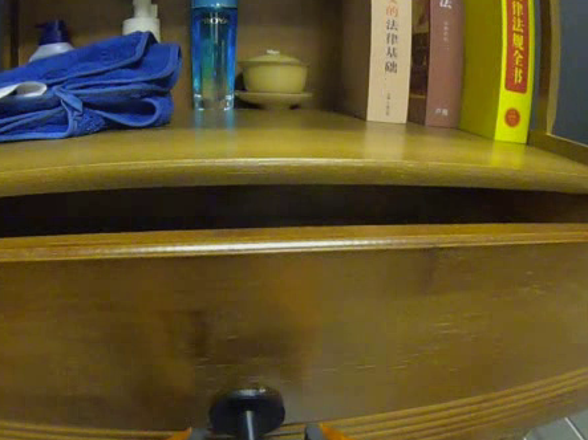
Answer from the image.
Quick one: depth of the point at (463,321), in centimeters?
14.8
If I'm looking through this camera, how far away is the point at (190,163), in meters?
0.194
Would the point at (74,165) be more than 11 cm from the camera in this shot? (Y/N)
Y.
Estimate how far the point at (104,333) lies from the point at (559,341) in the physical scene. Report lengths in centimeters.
19.2
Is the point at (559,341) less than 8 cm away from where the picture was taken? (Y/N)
N.
